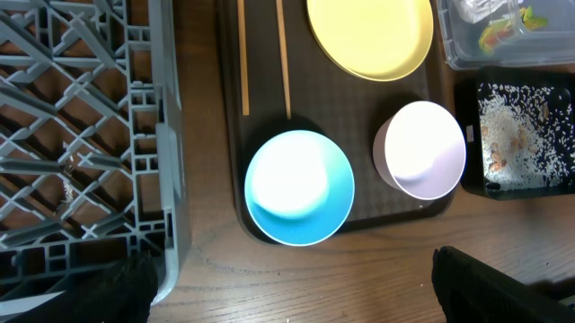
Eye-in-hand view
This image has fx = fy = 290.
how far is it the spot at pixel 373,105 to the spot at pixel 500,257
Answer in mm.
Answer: 305 millimetres.
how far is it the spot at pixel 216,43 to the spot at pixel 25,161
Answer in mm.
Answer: 215 millimetres.
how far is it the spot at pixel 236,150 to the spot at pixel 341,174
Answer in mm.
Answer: 122 millimetres.
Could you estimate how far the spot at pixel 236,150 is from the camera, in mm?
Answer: 332 millimetres.
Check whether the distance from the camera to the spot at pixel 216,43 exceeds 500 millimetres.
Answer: Nope.
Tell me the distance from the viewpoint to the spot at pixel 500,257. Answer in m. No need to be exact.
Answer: 0.43 metres.
